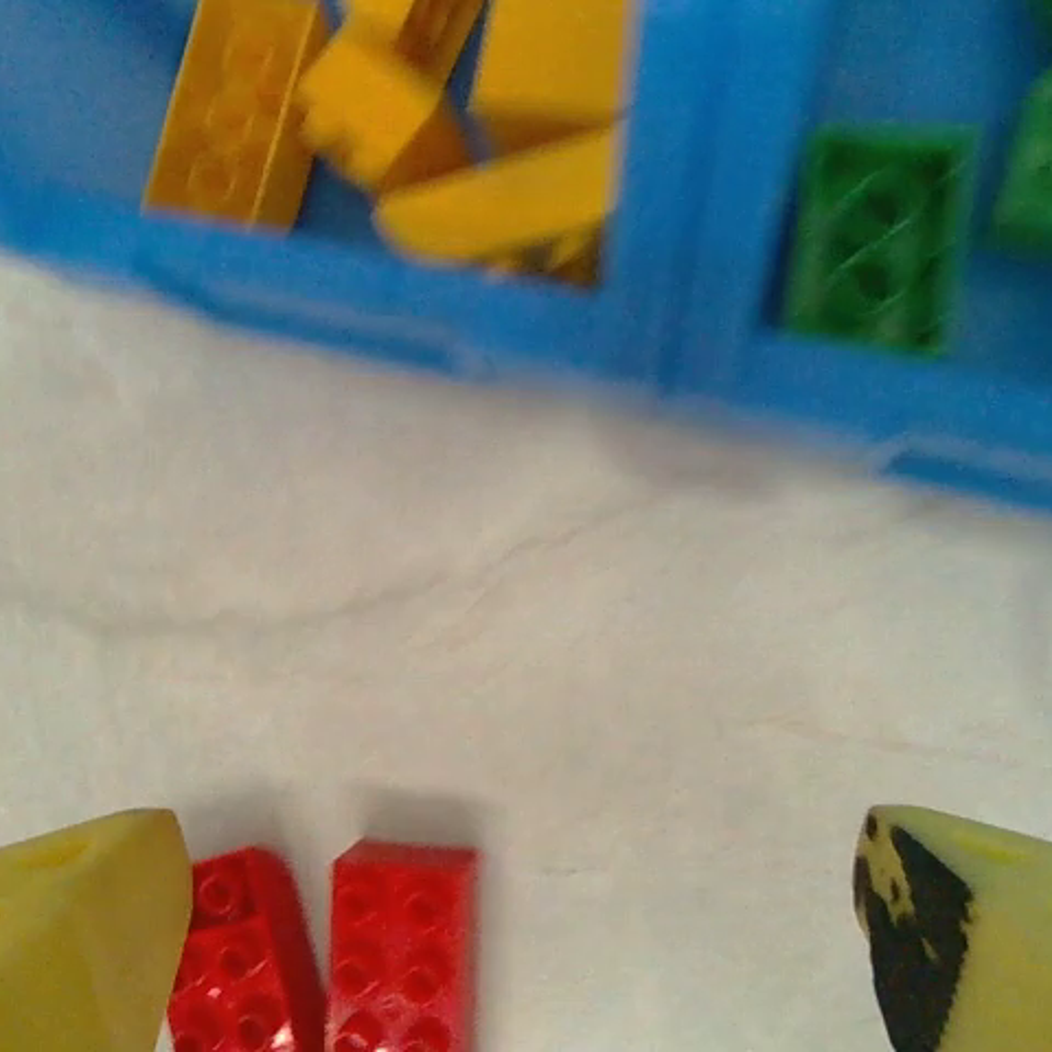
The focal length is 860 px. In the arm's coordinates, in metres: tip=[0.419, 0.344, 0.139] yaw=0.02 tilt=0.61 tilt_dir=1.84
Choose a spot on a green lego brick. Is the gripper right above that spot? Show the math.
Green lego brick: pixel (884, 191)
Going straight down, the gripper lands at: (600, 736)
Gap right in the image ≈ 0.064 m
Gap up in the image ≈ 0.116 m
Image right, in the arm's axes = (cos(yaw), sin(yaw)) = (cos(0.02), sin(0.02)) = (1.000, 0.020)
Image up, in the arm's axes = (-sin(yaw), cos(yaw)) = (-0.020, 1.000)
Move = gap right * image right + gap up * image up = 0.064 * (1.000, 0.020) + 0.116 * (-0.020, 1.000) = (0.062, 0.117) m
Goal = tip + move = (0.419, 0.344) + (0.062, 0.117) = (0.481, 0.461) m
Length of the move = sqrt(0.062^2 + 0.117^2) = 0.132 m
Lined up (within 0.02 m)? 0.132 >= 0.02, so no
